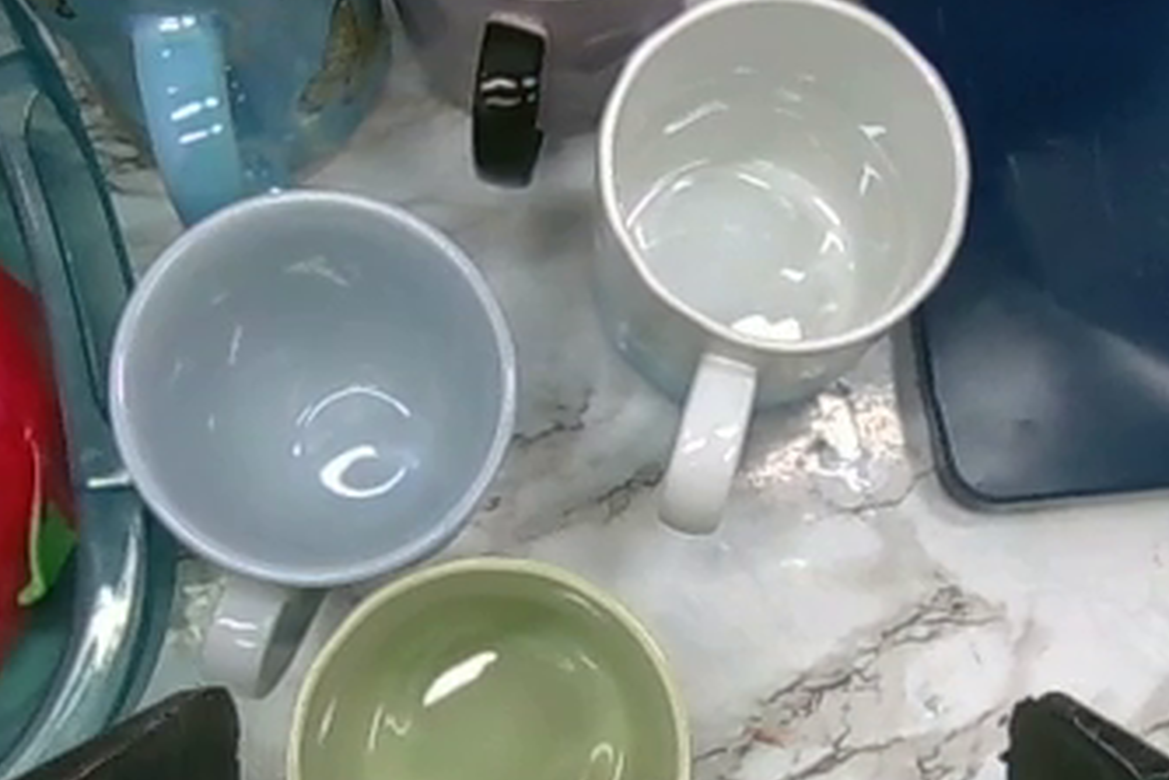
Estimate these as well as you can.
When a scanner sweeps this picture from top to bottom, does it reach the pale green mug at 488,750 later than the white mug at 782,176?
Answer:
Yes
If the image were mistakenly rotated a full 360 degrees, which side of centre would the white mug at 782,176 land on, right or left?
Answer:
Right
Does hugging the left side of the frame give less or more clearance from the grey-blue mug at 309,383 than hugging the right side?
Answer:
Less
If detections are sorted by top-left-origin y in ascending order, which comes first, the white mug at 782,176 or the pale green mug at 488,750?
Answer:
The white mug
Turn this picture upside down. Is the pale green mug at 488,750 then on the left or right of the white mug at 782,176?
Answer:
Right
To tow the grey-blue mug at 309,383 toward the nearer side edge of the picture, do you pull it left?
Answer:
Yes
